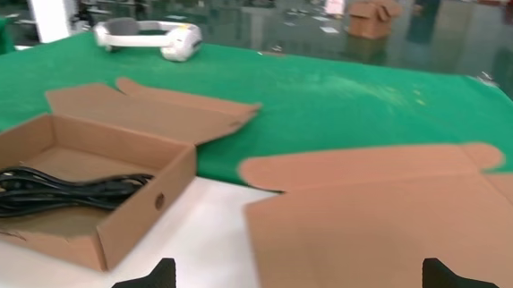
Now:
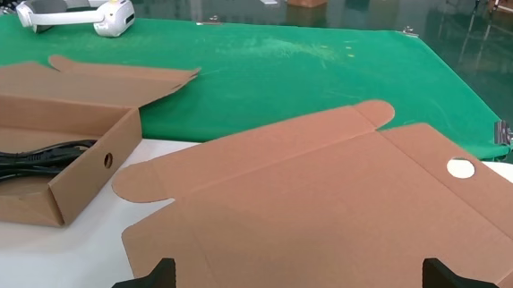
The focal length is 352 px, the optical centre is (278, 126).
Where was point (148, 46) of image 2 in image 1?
[210, 74]
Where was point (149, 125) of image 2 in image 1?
[205, 163]
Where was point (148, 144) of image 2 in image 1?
[200, 185]
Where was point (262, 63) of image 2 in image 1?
[325, 102]
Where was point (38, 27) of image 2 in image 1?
[112, 47]
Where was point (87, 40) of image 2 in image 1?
[154, 63]
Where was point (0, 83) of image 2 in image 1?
[69, 105]
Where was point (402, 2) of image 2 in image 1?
[469, 39]
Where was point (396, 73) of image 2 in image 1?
[472, 128]
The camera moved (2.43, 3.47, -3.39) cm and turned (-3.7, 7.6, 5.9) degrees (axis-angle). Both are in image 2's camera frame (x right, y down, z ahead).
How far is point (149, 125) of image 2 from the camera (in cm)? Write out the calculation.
Same point in image 1: (205, 163)
Lens distortion: small
Corrected for the turn = (205, 163) rotated by (3.7, -7.6, -5.9) degrees = (158, 151)
Shift in y = 151 - 125 = 26 px
Pixels from centre = 151 - 126 = 25 px
Depth = (focal length * move down - pixels from centre * move ahead) / shift = (352 * 3.47 - 25 * (-3.39)) / 26 = (1221.44 - (-84.75)) / 26 = 1306.19 / 26 = 50.2 cm
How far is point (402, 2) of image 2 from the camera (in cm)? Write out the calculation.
Same point in image 1: (469, 39)
Lens distortion: small
Corrected for the turn = (469, 39) rotated by (3.7, -7.6, -5.9) degrees = (405, 4)
Shift in x = 405 - 402 = 3 px, too small to triangulate
Depth ≈ 399.7 cm
